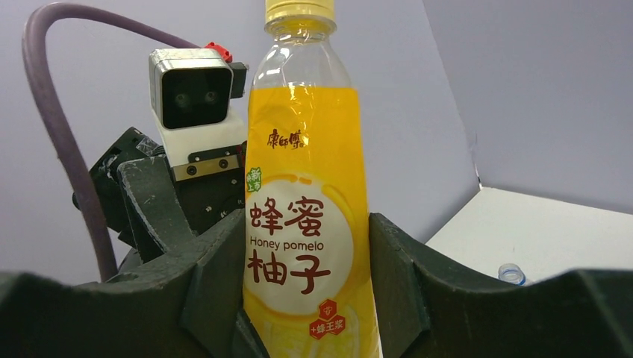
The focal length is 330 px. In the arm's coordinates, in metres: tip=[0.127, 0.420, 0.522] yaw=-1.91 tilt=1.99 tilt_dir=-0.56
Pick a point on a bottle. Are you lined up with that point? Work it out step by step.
Bottle: pixel (308, 292)
Spot straight below the gripper: (307, 218)
Gap right in the picture ≈ -0.005 m
Gap up in the picture ≈ -0.035 m
Picture right, in the arm's axes = (cos(yaw), sin(yaw)) = (cos(-1.91), sin(-1.91)) = (-0.333, -0.943)
Picture up, in the arm's axes = (-sin(yaw), cos(yaw)) = (0.943, -0.333)
Move = gap right × picture right + gap up × picture up = -0.005 × (-0.333, -0.943) + (-0.035) × (0.943, -0.333) = (-0.031, 0.016) m
Goal = tip + move = (0.127, 0.420) + (-0.031, 0.016) = (0.096, 0.436) m
Distance to move = √((-0.031)² + 0.016²) = 0.035 m
Lined up (within 0.02 m)? 0.035 ≥ 0.02, so no
